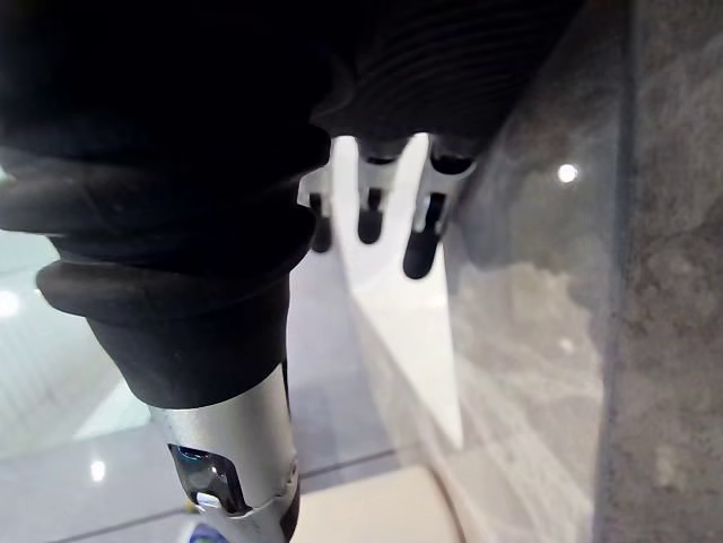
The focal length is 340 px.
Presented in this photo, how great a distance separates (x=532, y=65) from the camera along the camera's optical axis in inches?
2.71

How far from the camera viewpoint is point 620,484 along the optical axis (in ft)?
0.32

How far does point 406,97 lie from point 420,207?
6.2 centimetres

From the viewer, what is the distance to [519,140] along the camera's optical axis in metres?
0.10

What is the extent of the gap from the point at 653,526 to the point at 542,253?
96 millimetres

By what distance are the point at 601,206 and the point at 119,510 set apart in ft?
2.72

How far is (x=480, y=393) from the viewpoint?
16.3 centimetres

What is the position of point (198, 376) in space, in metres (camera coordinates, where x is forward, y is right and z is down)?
(0.061, -0.028, 0.017)

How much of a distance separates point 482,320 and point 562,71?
0.303 ft

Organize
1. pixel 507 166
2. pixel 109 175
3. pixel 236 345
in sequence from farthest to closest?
pixel 507 166
pixel 236 345
pixel 109 175

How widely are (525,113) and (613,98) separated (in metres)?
0.02

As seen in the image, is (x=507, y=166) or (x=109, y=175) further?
(x=507, y=166)

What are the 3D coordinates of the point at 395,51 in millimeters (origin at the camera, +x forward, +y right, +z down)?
(60, 7, -41)

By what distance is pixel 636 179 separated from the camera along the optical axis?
7.1 cm

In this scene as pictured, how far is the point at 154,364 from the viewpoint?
0.06 m

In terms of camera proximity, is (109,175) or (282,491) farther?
(282,491)

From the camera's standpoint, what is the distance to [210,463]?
7.1 centimetres

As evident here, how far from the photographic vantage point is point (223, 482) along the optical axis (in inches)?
2.93

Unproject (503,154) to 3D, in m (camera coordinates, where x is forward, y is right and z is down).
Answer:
(0.103, 0.045, -0.039)

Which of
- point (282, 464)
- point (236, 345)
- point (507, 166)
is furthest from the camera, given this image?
point (507, 166)

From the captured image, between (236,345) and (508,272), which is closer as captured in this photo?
(236,345)

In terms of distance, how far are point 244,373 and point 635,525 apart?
5.15 inches

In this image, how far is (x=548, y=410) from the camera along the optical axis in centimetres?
11.6
